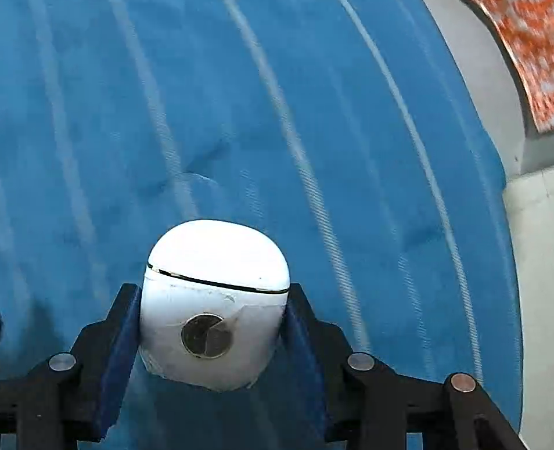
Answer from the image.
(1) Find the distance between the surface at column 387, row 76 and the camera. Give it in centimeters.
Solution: approx. 19.2 cm
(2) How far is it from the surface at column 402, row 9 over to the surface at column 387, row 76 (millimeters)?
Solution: approx. 54 mm
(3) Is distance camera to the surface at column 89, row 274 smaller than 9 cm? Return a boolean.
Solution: false
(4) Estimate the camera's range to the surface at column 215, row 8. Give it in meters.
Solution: approx. 0.192 m
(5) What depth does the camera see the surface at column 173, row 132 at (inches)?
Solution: approx. 7.6 in
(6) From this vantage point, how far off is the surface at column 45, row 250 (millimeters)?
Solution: approx. 191 mm
